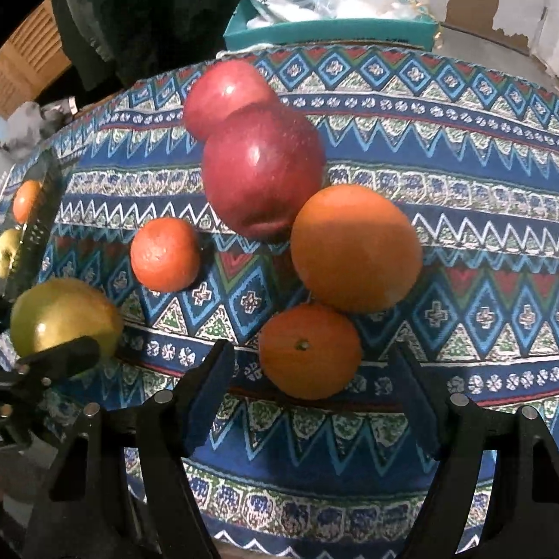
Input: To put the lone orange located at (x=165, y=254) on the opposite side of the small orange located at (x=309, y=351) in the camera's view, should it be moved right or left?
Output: right
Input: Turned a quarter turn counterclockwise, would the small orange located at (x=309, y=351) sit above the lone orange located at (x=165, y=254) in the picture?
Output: yes
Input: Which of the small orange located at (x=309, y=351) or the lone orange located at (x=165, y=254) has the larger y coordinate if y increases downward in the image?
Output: the small orange
